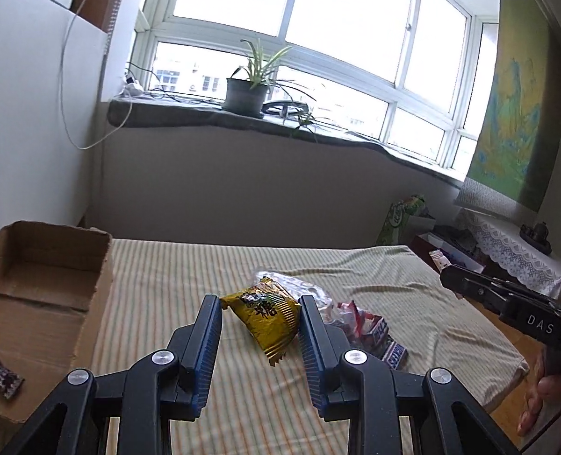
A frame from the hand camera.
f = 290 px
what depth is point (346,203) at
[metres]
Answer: ~1.036 metres
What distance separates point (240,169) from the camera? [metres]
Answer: ~0.847 metres
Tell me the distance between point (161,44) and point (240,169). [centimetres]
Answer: ~99.6 centimetres
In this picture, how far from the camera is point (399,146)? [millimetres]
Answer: ~1948 millimetres
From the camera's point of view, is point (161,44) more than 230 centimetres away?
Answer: no
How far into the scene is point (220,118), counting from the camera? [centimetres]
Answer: ~76.5 centimetres
